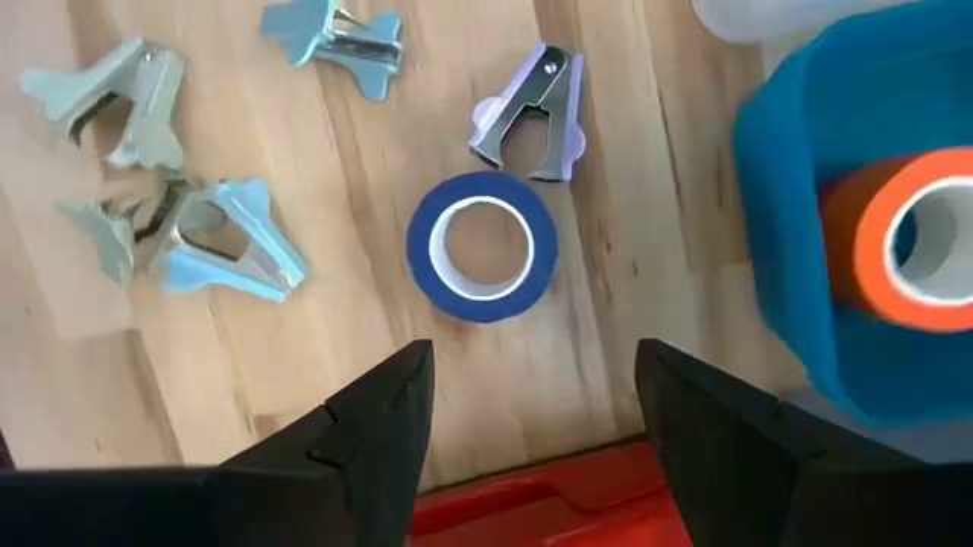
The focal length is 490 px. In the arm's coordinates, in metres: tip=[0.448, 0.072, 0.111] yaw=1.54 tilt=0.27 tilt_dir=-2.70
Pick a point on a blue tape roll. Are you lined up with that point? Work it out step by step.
Blue tape roll: pixel (482, 245)
Where the gripper would land: (551, 290)
Gap right in the image ≈ -0.032 m
Gap up in the image ≈ 0.017 m
Image right, in the arm's axes = (cos(yaw), sin(yaw)) = (cos(1.54), sin(1.54)) = (0.031, 1.000)
Image up, in the arm's axes = (-sin(yaw), cos(yaw)) = (-1.000, 0.031)
Move = gap right · image right + gap up · image up = -0.032 · (0.031, 1.000) + 0.017 · (-1.000, 0.031) = (-0.018, -0.031) m
New position = tip + move = (0.448, 0.072) + (-0.018, -0.031) = (0.430, 0.041) m
Length of the move = √((-0.018)² + (-0.031)²) = 0.036 m
Lined up (within 0.02 m)? 0.036 ≥ 0.02, so no
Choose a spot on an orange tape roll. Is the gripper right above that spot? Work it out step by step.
Orange tape roll: pixel (911, 245)
Where the gripper would land: (551, 290)
Gap right in the image ≈ 0.145 m
Gap up in the image ≈ 0.019 m
Image right, in the arm's axes = (cos(yaw), sin(yaw)) = (cos(1.54), sin(1.54)) = (0.031, 1.000)
Image up, in the arm's axes = (-sin(yaw), cos(yaw)) = (-1.000, 0.031)
Move = gap right · image right + gap up · image up = 0.145 · (0.031, 1.000) + 0.019 · (-1.000, 0.031) = (-0.015, 0.146) m
New position = tip + move = (0.448, 0.072) + (-0.015, 0.146) = (0.433, 0.218) m
Length of the move = √((-0.015)² + 0.146²) = 0.147 m
Lined up (within 0.02 m)? 0.147 ≥ 0.02, so no
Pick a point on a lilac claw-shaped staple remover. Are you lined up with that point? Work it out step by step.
Lilac claw-shaped staple remover: pixel (532, 102)
Where the gripper would land: (551, 290)
Gap right in the image ≈ -0.008 m
Gap up in the image ≈ 0.076 m
Image right, in the arm's axes = (cos(yaw), sin(yaw)) = (cos(1.54), sin(1.54)) = (0.031, 1.000)
Image up, in the arm's axes = (-sin(yaw), cos(yaw)) = (-1.000, 0.031)
Move = gap right · image right + gap up · image up = -0.008 · (0.031, 1.000) + 0.076 · (-1.000, 0.031) = (-0.076, -0.006) m
New position = tip + move = (0.448, 0.072) + (-0.076, -0.006) = (0.372, 0.066) m
Length of the move = √((-0.076)² + (-0.006)²) = 0.076 m
Lined up (within 0.02 m)? 0.076 ≥ 0.02, so no
